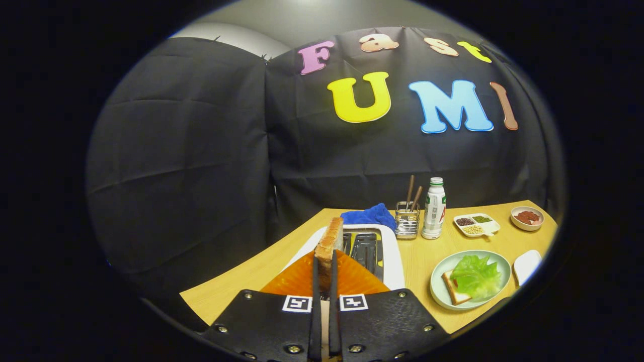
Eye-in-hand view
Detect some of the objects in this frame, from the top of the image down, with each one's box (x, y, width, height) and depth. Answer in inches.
- yellow letter U: [328, 72, 63, 51]; 27.3 in
- white bottle: [421, 177, 25, 62]; 14.9 in
- metal wire utensil holder: [394, 201, 26, 38]; 17.4 in
- blue cloth: [341, 203, 55, 29]; 19.3 in
- white divided dish: [282, 224, 123, 133]; 4.5 in

